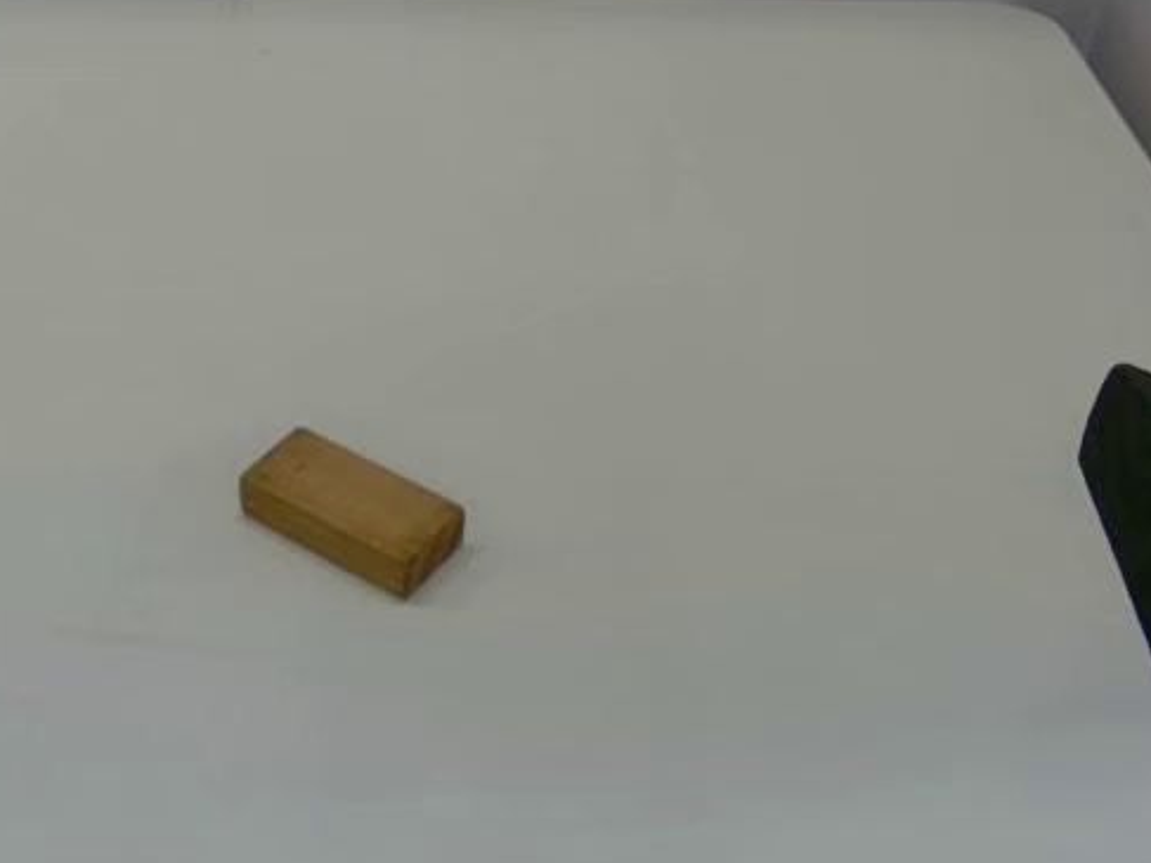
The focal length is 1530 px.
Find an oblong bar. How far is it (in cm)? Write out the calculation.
Location: (350, 514)
Opposite edges: (254, 461), (447, 561)
Apparent size = sqrt((447 - 254)^2 + (561 - 461)^2) = 217 px
Actual size ≈ 6.0 cm
Distance = focal length * actual size / apparent size = 1530 * 6.0 / 217 = 42.3 cm
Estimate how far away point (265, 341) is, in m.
0.480
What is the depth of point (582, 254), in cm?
51.5
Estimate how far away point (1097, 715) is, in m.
0.361
